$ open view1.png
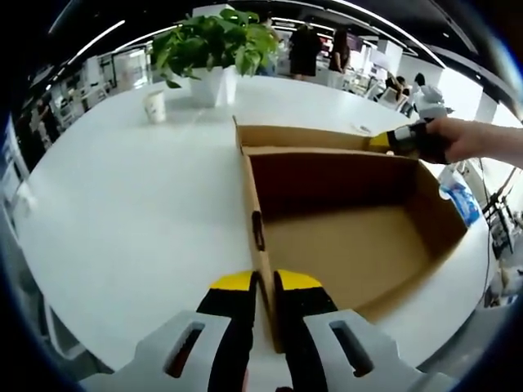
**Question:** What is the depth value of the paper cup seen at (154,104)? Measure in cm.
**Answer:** Roughly 33.8 centimetres.

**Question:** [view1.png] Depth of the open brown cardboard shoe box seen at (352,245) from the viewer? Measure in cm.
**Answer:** Roughly 19.0 centimetres.

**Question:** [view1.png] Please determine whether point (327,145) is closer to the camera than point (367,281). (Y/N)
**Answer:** N.

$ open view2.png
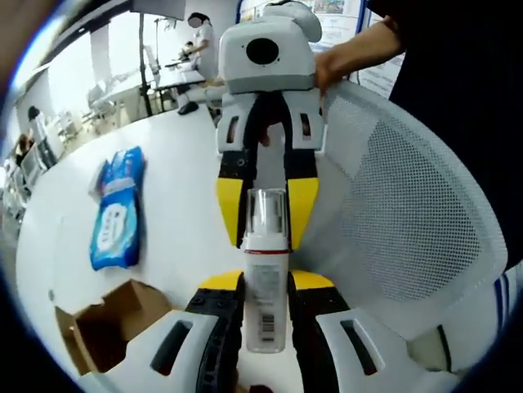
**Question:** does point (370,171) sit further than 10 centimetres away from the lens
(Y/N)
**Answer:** Y.

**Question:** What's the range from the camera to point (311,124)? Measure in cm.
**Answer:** Roughly 11.9 centimetres.

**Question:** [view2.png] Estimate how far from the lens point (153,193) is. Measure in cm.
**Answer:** Roughly 32.5 centimetres.

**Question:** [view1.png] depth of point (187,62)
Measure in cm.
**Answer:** Roughly 30.1 centimetres.

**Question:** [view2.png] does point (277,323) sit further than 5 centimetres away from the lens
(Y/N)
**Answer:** Y.

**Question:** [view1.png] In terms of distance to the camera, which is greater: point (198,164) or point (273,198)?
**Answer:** Point (198,164).

